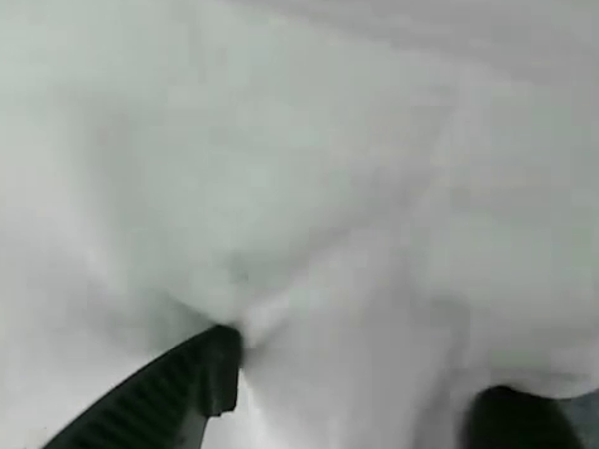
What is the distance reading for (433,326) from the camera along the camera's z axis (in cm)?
14.4

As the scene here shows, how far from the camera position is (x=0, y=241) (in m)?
0.160

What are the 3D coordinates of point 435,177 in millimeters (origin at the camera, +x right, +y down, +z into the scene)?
(32, -11, 134)

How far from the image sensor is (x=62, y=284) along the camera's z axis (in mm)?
163

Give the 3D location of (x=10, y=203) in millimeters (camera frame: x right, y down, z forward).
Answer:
(-81, -6, 157)

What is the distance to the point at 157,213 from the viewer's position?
15.4cm

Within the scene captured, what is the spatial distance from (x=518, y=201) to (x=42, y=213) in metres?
0.124

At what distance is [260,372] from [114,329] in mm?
46

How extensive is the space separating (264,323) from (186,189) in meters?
0.042

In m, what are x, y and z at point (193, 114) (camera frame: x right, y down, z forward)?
(-0.027, -0.028, 0.144)

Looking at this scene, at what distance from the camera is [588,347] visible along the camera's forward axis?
137 mm

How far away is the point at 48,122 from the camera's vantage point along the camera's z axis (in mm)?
150

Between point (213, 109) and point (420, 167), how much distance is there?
2.07 inches

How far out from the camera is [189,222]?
0.152m

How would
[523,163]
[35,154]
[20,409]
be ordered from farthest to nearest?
[20,409], [35,154], [523,163]

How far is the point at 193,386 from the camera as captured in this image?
13.3 cm

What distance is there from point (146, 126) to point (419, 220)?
2.88 inches

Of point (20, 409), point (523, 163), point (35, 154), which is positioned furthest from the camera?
point (20, 409)

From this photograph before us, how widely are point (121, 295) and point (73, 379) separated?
0.033 meters

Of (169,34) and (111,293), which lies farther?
(111,293)

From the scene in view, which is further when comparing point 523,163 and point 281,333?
point 281,333

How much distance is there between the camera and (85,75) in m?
0.145
